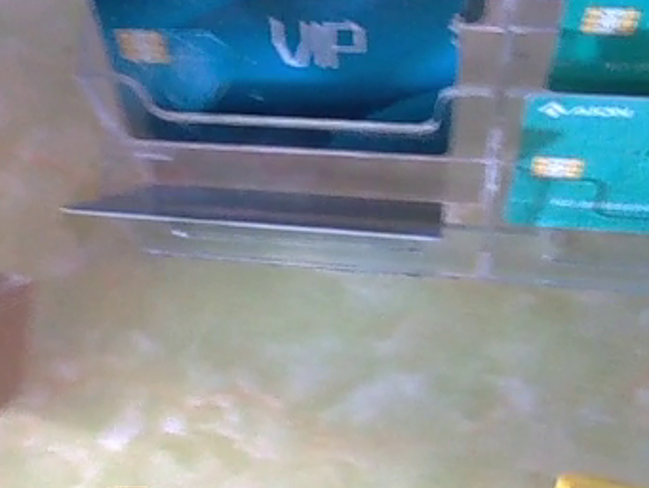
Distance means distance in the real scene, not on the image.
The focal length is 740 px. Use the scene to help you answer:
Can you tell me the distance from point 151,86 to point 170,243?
51mm

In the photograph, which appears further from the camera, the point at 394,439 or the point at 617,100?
the point at 394,439

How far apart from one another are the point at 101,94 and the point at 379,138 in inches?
3.92

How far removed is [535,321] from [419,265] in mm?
35

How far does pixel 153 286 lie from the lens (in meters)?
0.216

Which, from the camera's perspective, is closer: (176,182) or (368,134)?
(368,134)

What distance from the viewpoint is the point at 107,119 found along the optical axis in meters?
0.232

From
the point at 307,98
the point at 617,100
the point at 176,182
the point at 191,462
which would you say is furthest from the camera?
the point at 176,182

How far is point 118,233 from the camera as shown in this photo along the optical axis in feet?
0.728

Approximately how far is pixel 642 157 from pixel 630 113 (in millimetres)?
16

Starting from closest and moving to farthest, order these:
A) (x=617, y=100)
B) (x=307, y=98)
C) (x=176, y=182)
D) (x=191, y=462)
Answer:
(x=617, y=100)
(x=307, y=98)
(x=191, y=462)
(x=176, y=182)

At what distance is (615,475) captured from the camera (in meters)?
0.187

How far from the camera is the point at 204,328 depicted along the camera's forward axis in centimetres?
21.1

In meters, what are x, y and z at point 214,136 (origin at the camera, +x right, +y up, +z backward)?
(-0.029, 0.028, -0.194)

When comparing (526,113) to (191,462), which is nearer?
(526,113)

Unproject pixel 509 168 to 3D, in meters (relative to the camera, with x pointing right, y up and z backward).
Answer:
(0.052, 0.021, -0.208)

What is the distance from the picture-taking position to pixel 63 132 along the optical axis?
0.233 metres

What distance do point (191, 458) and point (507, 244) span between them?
0.104 meters

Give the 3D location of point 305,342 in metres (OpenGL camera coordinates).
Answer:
(-0.005, -0.027, -0.206)

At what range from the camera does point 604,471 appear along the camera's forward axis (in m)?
0.187

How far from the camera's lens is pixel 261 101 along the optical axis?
0.605ft

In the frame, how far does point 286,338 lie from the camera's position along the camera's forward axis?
0.207 metres

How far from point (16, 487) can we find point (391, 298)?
4.59 inches
